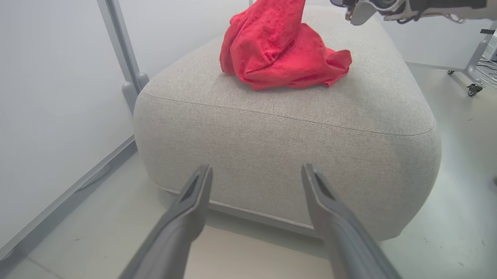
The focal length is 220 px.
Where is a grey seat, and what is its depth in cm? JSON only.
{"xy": [288, 135], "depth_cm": 33.6}
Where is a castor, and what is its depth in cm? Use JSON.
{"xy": [473, 90], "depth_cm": 112.6}
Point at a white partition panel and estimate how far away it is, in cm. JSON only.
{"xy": [37, 94], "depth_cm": 44.9}
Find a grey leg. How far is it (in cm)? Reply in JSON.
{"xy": [124, 62], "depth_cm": 64.7}
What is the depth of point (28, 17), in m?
0.402
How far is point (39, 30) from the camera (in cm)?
42.7
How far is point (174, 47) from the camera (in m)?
0.846
